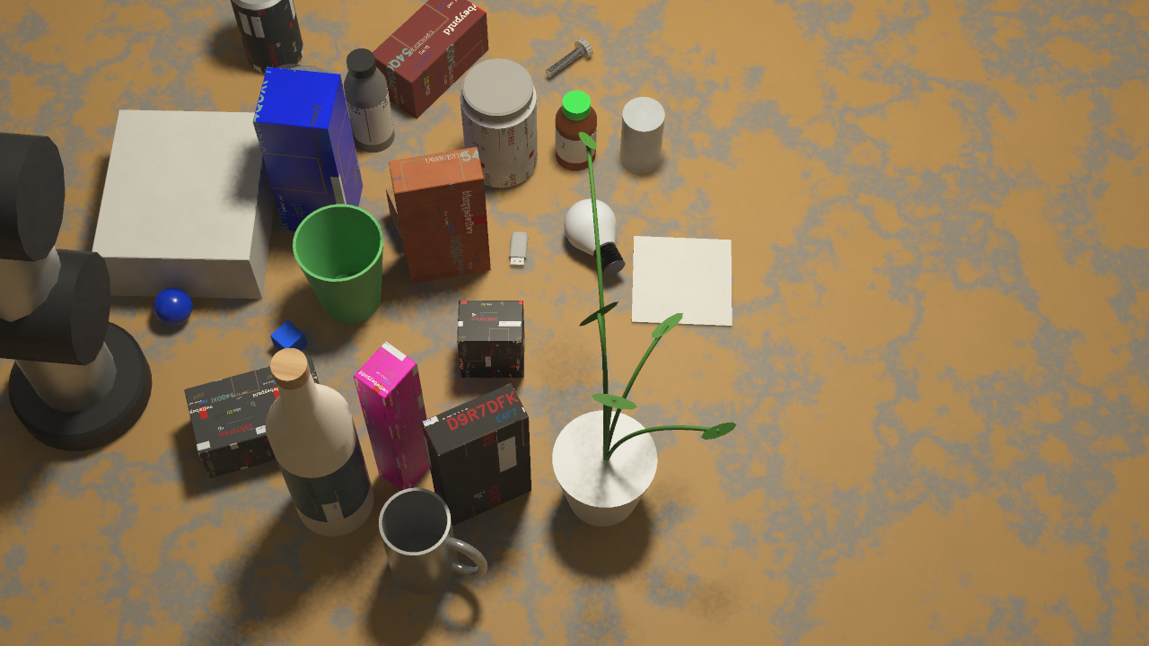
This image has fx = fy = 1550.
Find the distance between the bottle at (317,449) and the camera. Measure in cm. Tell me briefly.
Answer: Approximately 134 cm.
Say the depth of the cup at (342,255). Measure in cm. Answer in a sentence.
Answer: It's 162 cm away.
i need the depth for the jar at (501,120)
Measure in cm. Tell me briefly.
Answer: 159 cm, roughly.
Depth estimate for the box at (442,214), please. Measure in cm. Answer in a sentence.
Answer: It's about 154 cm away.
